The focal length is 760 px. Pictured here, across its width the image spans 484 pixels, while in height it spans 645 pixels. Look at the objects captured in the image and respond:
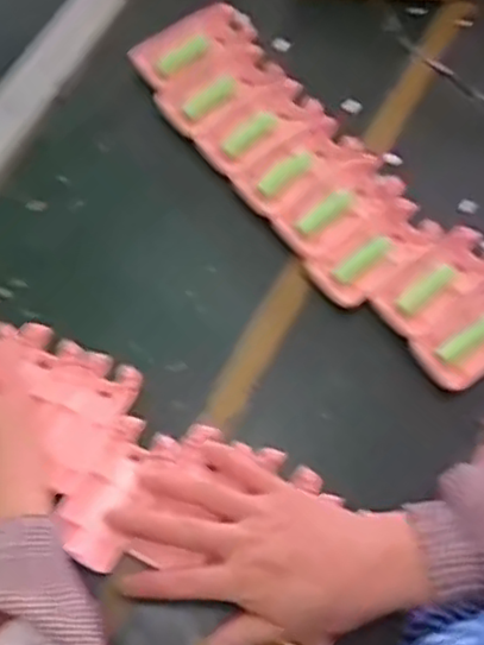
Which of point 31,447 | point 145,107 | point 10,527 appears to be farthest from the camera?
point 145,107

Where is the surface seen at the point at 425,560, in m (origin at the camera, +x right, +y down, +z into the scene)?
(0.098, 0.129, 0.410)

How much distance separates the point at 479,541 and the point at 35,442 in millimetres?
270

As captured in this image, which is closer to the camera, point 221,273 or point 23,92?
point 221,273

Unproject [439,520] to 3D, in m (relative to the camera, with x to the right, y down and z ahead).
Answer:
(0.108, 0.110, 0.421)

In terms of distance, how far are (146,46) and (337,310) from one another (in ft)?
0.854

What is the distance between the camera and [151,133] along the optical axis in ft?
1.966

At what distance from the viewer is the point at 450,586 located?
406 mm

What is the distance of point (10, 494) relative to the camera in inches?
17.95

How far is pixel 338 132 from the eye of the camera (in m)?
0.593

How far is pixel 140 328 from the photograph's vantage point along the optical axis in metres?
0.534

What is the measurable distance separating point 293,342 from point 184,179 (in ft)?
0.496

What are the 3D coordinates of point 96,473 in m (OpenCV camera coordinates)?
(-0.093, 0.097, 0.477)

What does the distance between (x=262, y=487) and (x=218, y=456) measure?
3.5 cm

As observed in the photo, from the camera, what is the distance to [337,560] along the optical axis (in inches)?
16.20

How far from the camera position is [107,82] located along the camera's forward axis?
2.029 feet

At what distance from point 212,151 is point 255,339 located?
151 mm

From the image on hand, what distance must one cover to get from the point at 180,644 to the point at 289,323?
22.8cm

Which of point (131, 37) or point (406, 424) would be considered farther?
point (131, 37)

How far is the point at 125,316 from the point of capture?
0.539m

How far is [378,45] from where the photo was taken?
0.622m

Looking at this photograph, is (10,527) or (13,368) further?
(13,368)

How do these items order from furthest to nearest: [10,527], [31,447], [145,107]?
1. [145,107]
2. [31,447]
3. [10,527]
